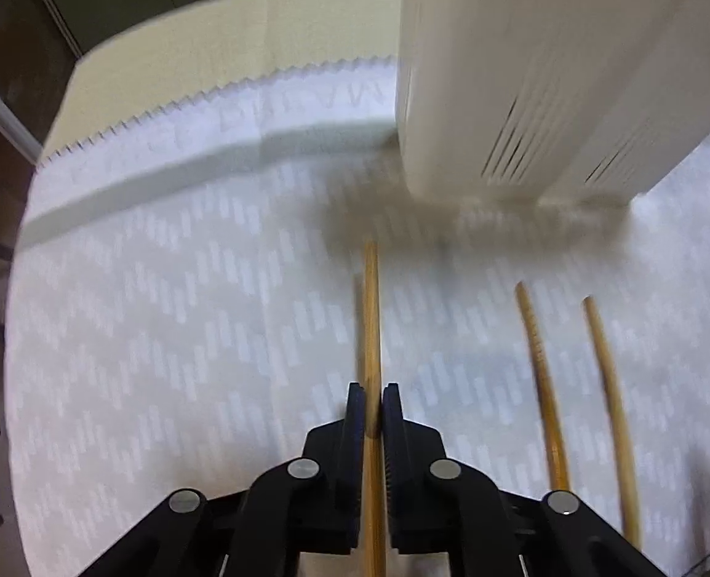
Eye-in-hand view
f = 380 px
measured distance the surface at [460, 488] to the surface at [562, 341] (m): 0.11
the surface at [490, 173] depth value (m): 0.15
range to the surface at [599, 141] (m): 0.12
depth order the surface at [460, 488] vs the surface at [411, 365] - farther: surface at [411, 365]
closer to camera (the surface at [562, 341] vs the surface at [233, 512]): surface at [233, 512]
range the surface at [490, 173] to the surface at [233, 512] (m): 0.15
